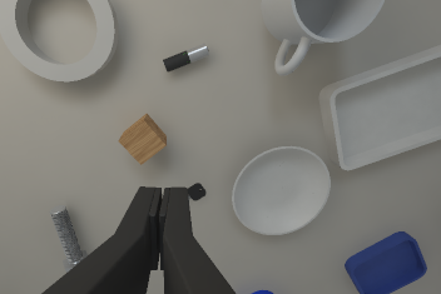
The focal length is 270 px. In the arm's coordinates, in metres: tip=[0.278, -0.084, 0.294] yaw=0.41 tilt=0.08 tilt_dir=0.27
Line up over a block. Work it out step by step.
Block: pixel (143, 139)
Spot straight below the gripper: (167, 107)
Error right in the picture ≈ -0.027 m
Error up in the picture ≈ -0.030 m
Picture right, in the arm's axes = (cos(yaw), sin(yaw)) = (cos(0.41), sin(0.41)) = (0.917, 0.399)
Picture up, in the arm's axes = (-sin(yaw), cos(yaw)) = (-0.399, 0.917)
Move = error right × picture right + error up × picture up = -0.027 × (0.917, 0.399) + (-0.030) × (-0.399, 0.917) = (-0.013, -0.038) m
Target = tip + move = (0.278, -0.084) + (-0.013, -0.038) = (0.265, -0.122) m
Distance to move = √((-0.013)² + (-0.038)²) = 0.040 m
Lined up before moving (within 0.02 m)? 0.040 ≥ 0.02, so no
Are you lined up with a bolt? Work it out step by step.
Bolt: pixel (66, 237)
Spot straight below the gripper: (167, 107)
Error right in the picture ≈ -0.132 m
Error up in the picture ≈ -0.165 m
Picture right, in the arm's axes = (cos(yaw), sin(yaw)) = (cos(0.41), sin(0.41)) = (0.917, 0.399)
Picture up, in the arm's axes = (-sin(yaw), cos(yaw)) = (-0.399, 0.917)
Move = error right × picture right + error up × picture up = -0.132 × (0.917, 0.399) + (-0.165) × (-0.399, 0.917) = (-0.055, -0.204) m
Target = tip + move = (0.278, -0.084) + (-0.055, -0.204) = (0.223, -0.288) m
Distance to move = √((-0.055)² + (-0.204)²) = 0.211 m
Lined up (within 0.02 m)? 0.211 ≥ 0.02, so no
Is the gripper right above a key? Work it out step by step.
Key: pixel (196, 192)
Spot straight below the gripper: (167, 107)
Error right in the picture ≈ 0.036 m
Error up in the picture ≈ -0.115 m
Picture right, in the arm's axes = (cos(yaw), sin(yaw)) = (cos(0.41), sin(0.41)) = (0.917, 0.399)
Picture up, in the arm's axes = (-sin(yaw), cos(yaw)) = (-0.399, 0.917)
Move = error right × picture right + error up × picture up = 0.036 × (0.917, 0.399) + (-0.115) × (-0.399, 0.917) = (0.079, -0.091) m
Target = tip + move = (0.278, -0.084) + (0.079, -0.091) = (0.357, -0.175) m
Distance to move = √(0.079² + (-0.091)²) = 0.121 m
Lined up (within 0.02 m)? 0.121 ≥ 0.02, so no
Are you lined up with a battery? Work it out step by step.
Battery: pixel (186, 58)
Spot straight below the gripper: (167, 107)
Error right in the picture ≈ 0.020 m
Error up in the picture ≈ 0.056 m
Picture right, in the arm's axes = (cos(yaw), sin(yaw)) = (cos(0.41), sin(0.41)) = (0.917, 0.399)
Picture up, in the arm's axes = (-sin(yaw), cos(yaw)) = (-0.399, 0.917)
Move = error right × picture right + error up × picture up = 0.020 × (0.917, 0.399) + 0.056 × (-0.399, 0.917) = (-0.004, 0.059) m
Target = tip + move = (0.278, -0.084) + (-0.004, 0.059) = (0.274, -0.025) m
Distance to move = √((-0.004)² + 0.059²) = 0.059 m
Lined up (within 0.02 m)? 0.059 ≥ 0.02, so no
